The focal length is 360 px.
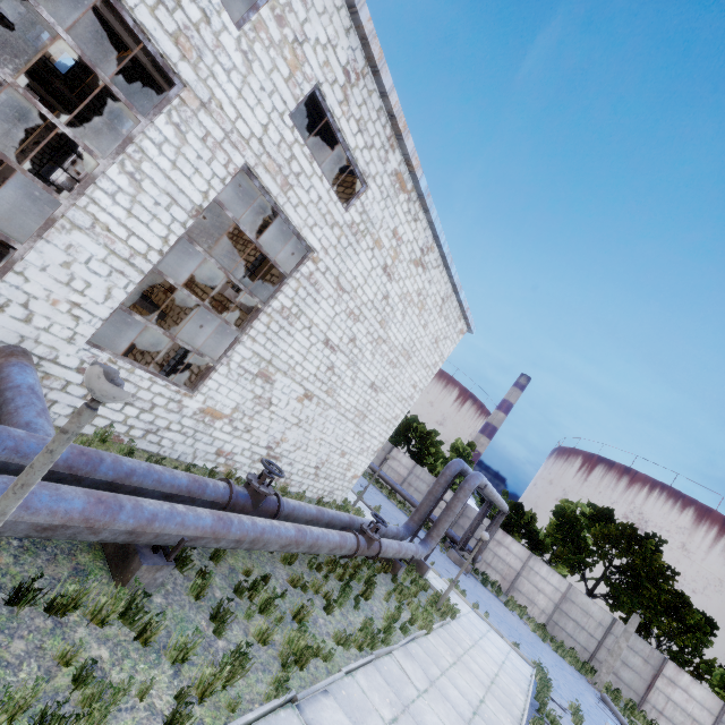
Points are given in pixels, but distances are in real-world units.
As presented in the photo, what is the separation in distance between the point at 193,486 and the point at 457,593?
16481 mm

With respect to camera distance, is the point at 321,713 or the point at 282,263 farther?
the point at 282,263

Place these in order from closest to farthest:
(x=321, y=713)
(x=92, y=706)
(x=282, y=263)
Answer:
(x=92, y=706)
(x=321, y=713)
(x=282, y=263)

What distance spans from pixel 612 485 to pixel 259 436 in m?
92.2

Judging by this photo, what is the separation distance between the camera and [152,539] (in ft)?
16.6

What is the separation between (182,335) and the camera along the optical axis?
41.7 feet

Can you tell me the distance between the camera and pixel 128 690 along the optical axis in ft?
13.2

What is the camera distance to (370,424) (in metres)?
16.4

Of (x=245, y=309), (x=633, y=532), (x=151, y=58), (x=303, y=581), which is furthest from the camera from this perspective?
(x=633, y=532)

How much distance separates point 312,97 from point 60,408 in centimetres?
1106

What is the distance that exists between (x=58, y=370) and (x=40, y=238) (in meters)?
2.56

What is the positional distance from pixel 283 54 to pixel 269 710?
1156cm

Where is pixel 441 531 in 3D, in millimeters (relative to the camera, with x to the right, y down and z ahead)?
(3421, 7358, 15750)

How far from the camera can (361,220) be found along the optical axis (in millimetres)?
10945

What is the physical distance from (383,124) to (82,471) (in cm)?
1050

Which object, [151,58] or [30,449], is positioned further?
[151,58]

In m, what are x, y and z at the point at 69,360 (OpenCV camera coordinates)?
(-5.93, -0.03, 7.34)

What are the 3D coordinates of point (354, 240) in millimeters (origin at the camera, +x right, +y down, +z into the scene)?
(-260, -3722, 11078)

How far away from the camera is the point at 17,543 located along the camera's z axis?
4.78 meters

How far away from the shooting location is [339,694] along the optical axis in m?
6.32

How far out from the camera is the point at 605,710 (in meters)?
17.3

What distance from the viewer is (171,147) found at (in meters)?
6.97
